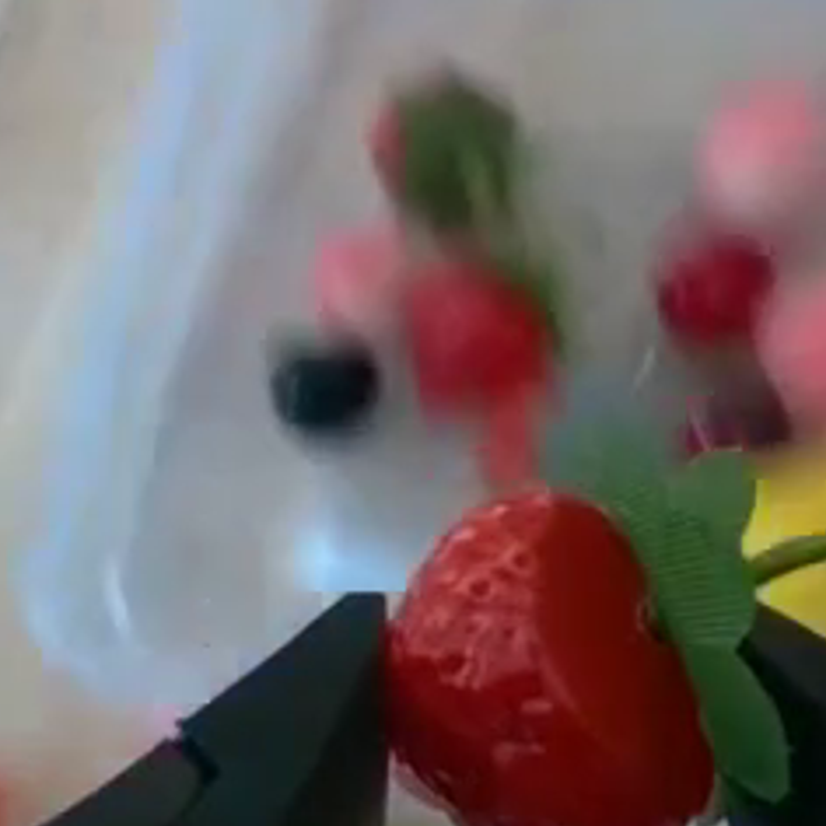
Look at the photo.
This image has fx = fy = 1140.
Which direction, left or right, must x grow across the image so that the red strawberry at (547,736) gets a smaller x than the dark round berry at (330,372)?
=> left
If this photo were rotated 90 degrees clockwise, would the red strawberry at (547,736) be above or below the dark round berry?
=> below
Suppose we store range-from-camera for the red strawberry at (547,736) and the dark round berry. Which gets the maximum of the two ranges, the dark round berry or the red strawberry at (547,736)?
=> the dark round berry
